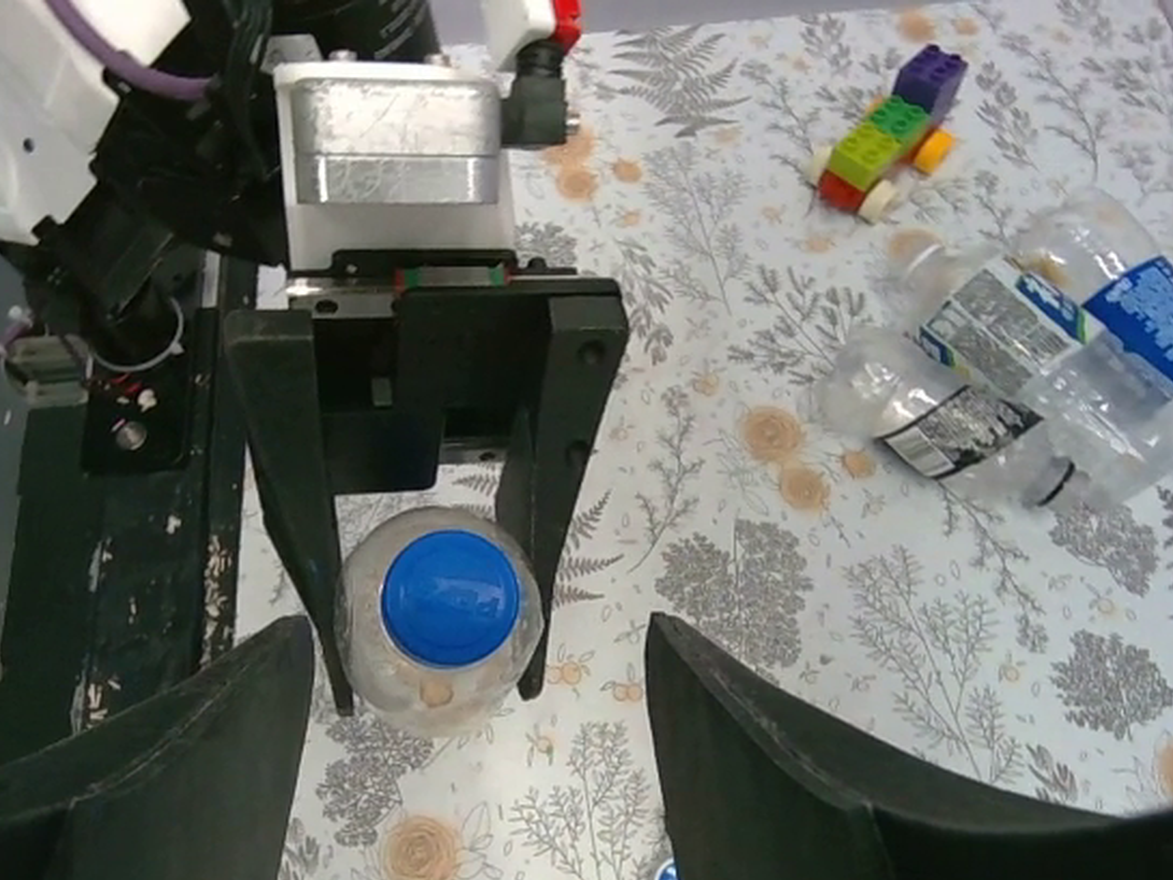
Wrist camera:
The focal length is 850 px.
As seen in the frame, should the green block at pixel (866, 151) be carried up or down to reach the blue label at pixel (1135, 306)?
Down

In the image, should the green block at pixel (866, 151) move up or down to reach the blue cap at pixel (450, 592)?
Down

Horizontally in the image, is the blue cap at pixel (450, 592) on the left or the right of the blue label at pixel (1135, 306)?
Left

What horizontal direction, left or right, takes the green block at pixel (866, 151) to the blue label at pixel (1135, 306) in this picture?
Right

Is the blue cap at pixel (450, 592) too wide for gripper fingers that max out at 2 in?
No

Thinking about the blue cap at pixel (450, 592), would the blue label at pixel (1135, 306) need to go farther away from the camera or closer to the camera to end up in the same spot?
Closer

